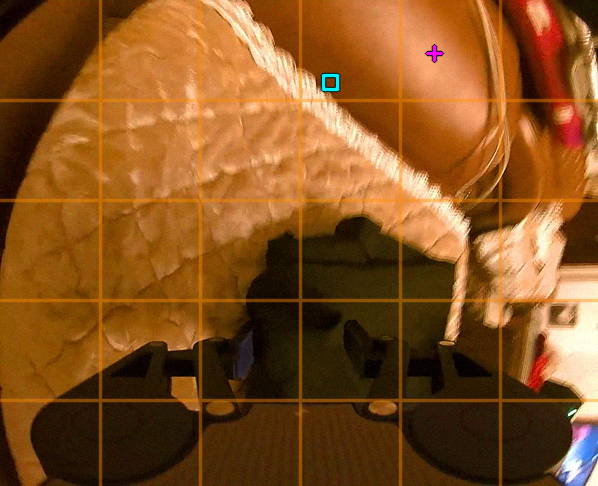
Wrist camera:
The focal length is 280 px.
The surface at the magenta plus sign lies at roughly 7.4 inches from the camera.
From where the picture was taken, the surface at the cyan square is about 8.1 inches away.
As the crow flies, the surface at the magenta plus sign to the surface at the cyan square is 4.4 inches.
